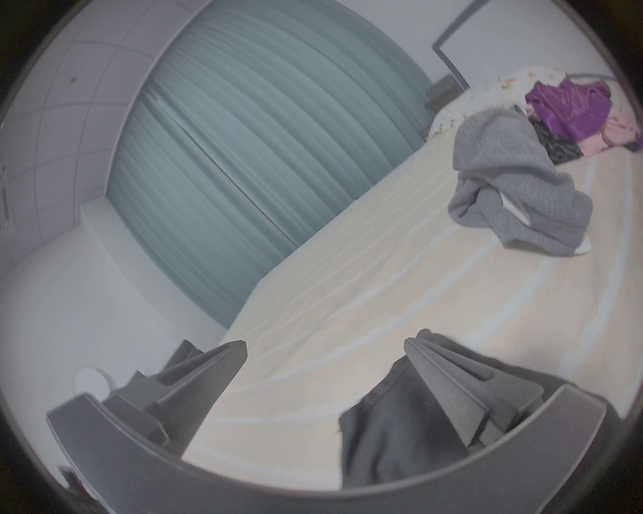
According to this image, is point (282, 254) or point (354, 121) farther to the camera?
point (282, 254)

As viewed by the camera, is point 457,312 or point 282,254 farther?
point 282,254

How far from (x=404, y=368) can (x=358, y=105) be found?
56.81 inches

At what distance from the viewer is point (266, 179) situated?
4.050 feet

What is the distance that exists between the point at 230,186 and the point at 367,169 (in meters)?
1.089

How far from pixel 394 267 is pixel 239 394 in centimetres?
41.2

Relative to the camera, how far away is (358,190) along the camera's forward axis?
3.977ft

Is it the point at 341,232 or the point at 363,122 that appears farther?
the point at 363,122

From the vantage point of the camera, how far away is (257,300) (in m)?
0.865

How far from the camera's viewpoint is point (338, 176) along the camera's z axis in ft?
3.900

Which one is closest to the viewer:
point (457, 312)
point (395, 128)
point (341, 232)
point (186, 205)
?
point (457, 312)

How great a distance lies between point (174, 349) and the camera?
147.0 centimetres

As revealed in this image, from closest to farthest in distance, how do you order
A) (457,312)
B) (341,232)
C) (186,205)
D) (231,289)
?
(457,312) < (341,232) < (186,205) < (231,289)

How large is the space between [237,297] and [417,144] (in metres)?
2.200

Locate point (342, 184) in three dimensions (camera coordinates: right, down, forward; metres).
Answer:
(0.151, -0.531, 1.207)

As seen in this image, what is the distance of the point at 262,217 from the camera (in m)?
1.358

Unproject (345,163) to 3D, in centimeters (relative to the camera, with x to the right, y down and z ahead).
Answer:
(17.4, -67.4, 114.5)

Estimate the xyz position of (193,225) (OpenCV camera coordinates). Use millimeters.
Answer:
(-1236, -305, 1427)

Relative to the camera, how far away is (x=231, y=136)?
3.598ft

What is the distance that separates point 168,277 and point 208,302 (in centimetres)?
63.8

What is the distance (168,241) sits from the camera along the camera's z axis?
1.516 meters

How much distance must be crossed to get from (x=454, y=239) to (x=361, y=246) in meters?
0.247

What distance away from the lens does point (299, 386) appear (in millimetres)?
219
